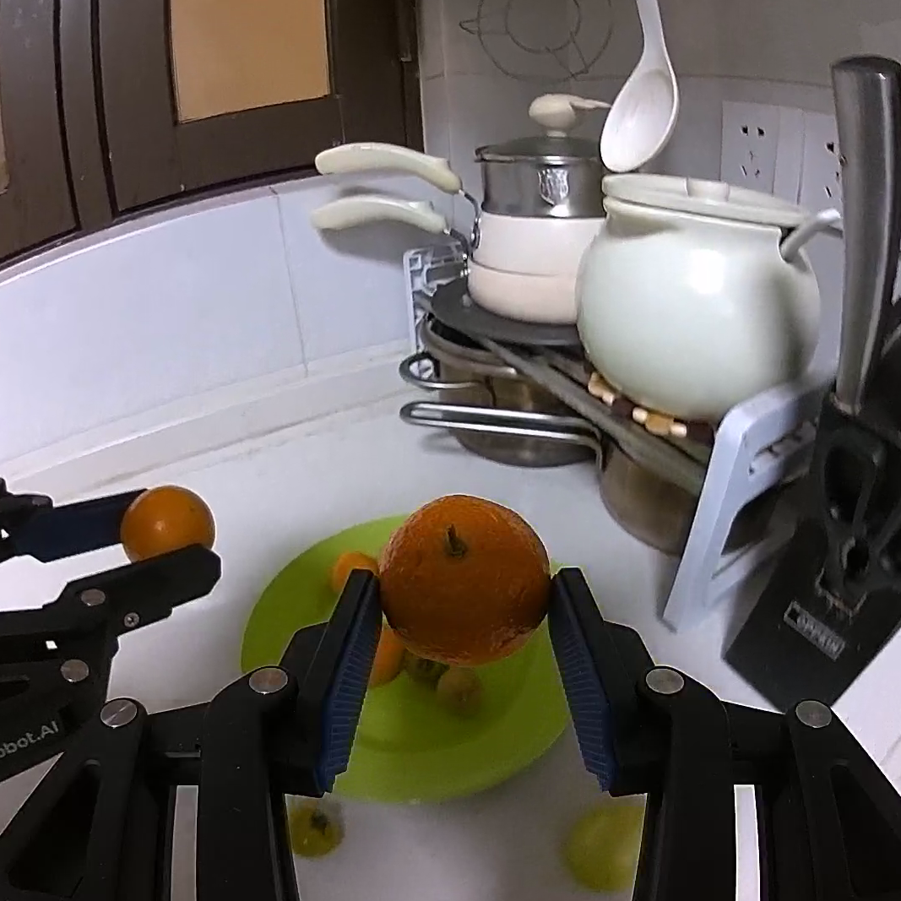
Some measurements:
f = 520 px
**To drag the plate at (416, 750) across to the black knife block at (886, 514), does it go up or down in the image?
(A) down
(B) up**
(B)

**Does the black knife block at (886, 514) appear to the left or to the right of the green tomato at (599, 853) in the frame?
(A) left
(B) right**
(B)

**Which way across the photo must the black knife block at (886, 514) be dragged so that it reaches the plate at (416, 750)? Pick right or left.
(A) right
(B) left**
(B)

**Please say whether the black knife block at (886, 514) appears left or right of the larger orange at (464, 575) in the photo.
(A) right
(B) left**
(A)

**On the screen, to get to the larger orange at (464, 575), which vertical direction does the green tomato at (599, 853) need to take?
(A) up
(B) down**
(A)

